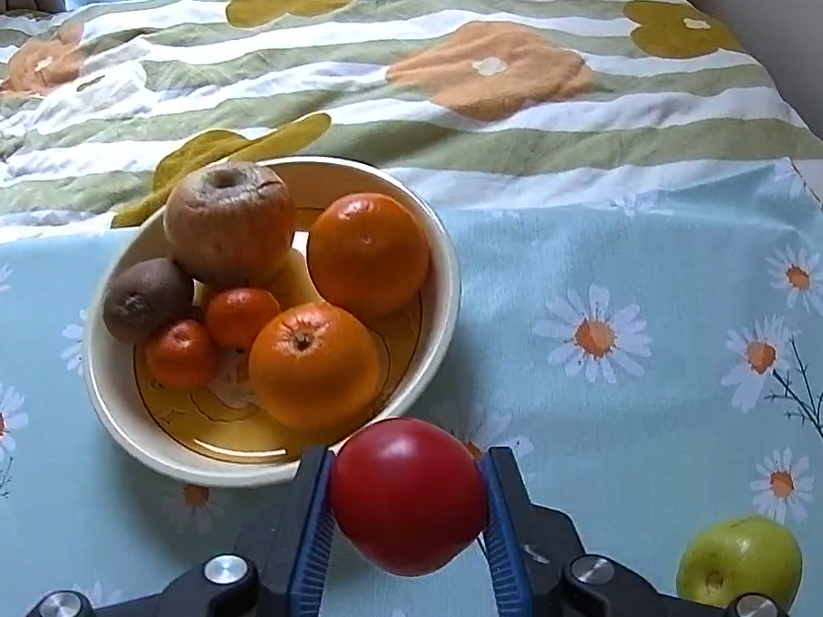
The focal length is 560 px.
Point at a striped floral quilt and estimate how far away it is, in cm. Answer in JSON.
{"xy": [311, 68], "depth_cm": 77.8}
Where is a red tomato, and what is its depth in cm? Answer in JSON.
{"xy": [407, 507], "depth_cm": 9.8}
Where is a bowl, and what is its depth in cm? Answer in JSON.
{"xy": [441, 305], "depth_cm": 26.2}
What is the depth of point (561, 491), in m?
0.238
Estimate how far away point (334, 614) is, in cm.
21.6
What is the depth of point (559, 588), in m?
0.073
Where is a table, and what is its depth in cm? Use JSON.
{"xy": [672, 286], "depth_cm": 29.3}
